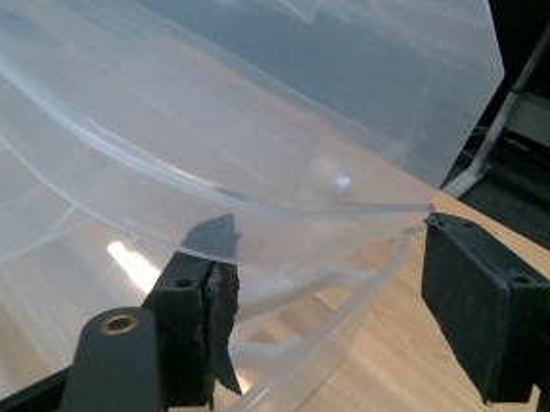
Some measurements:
Query: In this picture, how far from the camera is the spot at pixel [388, 311], in cm? No need to be exact.
Result: Looking through the camera, the spot at pixel [388, 311] is about 30 centimetres away.
Query: What is the depth value of the spot at pixel [537, 177], in cm? No need to be exact.
Result: Relative to the camera, the spot at pixel [537, 177] sits at a depth of 169 centimetres.
Query: Estimate depth: the spot at pixel [273, 409]. Give it in cm. No need to be exact.
Result: The spot at pixel [273, 409] sits 21 centimetres from the camera.
Query: Can you tell how far the spot at pixel [457, 399] is from the camera, in cm? No need to be exact.
Result: Along the camera's viewing axis, the spot at pixel [457, 399] is 26 centimetres out.
Query: Guess how far the spot at pixel [520, 192] is from the lens. Give it in cm. No need to be exact.
Result: The z-distance from the camera to the spot at pixel [520, 192] is 159 centimetres.
